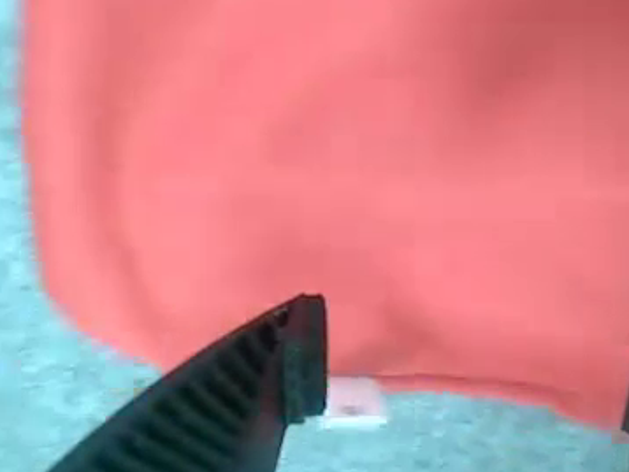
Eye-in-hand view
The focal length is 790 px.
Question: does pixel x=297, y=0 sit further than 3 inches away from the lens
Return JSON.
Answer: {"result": true}

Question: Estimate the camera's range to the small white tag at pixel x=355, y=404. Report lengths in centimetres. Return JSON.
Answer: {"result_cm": 22.2}

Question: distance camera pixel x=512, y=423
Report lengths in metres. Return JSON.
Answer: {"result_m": 0.223}

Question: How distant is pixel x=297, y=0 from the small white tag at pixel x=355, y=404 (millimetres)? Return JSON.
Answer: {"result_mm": 111}

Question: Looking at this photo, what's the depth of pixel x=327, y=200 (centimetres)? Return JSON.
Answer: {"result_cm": 19.5}

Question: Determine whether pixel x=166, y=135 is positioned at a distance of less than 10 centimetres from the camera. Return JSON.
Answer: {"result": false}

